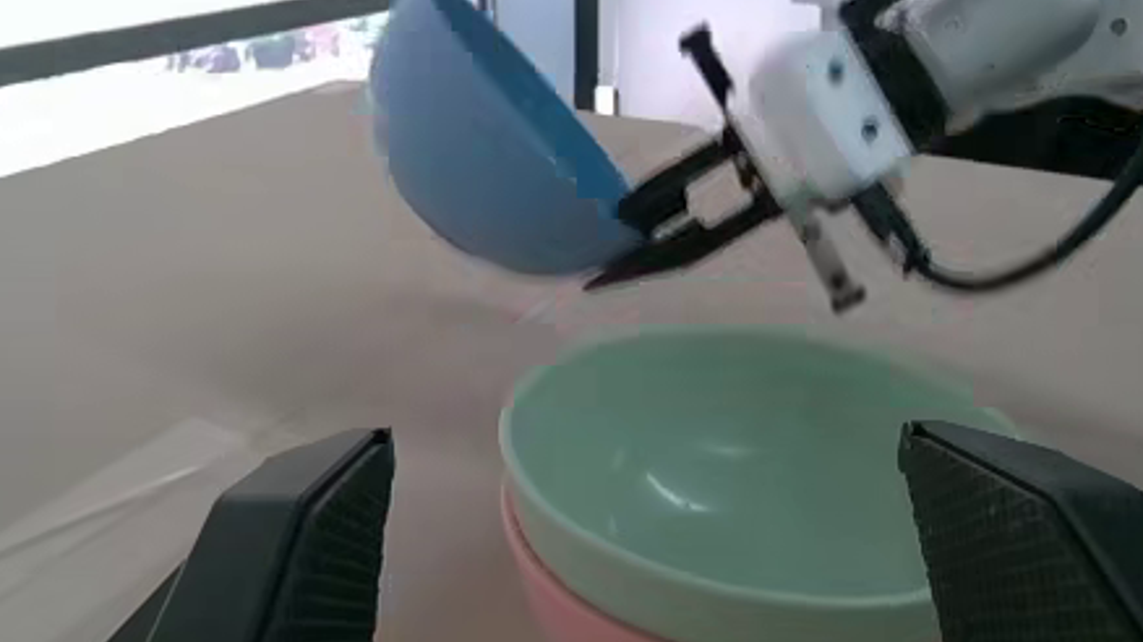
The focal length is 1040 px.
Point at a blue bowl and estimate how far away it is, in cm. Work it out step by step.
Pixel: (494, 163)
Endpoints: (381, 36), (592, 271)
Apparent size = sqrt((592 - 381)^2 + (271 - 36)^2) = 316 px
Physical size: about 11.3 cm
Distance = focal length * physical size / apparent size = 1040 * 11.3 / 316 = 37.2 cm
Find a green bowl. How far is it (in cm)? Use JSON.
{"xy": [703, 471], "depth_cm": 33.4}
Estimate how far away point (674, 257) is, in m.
0.372
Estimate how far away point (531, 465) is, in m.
0.289
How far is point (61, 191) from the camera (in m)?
0.722
